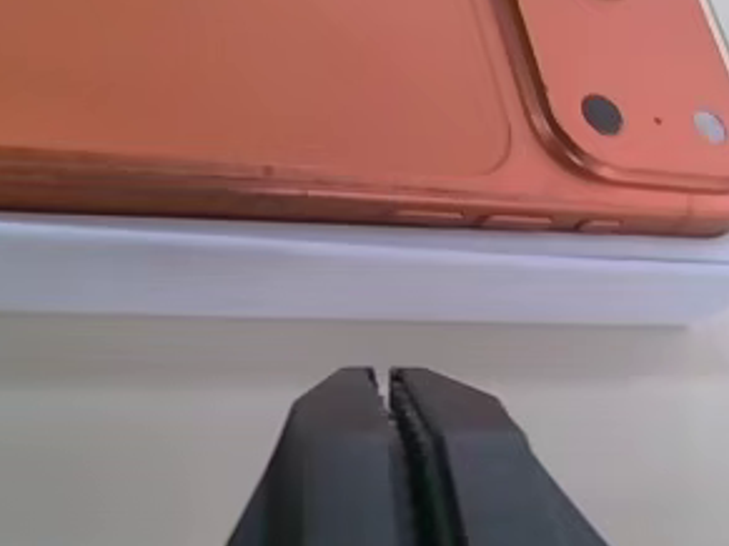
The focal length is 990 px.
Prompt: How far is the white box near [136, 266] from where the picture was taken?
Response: ~0.124m

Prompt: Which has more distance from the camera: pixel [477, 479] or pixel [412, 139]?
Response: Pixel [412, 139]

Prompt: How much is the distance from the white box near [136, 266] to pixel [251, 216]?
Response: ~0.016m

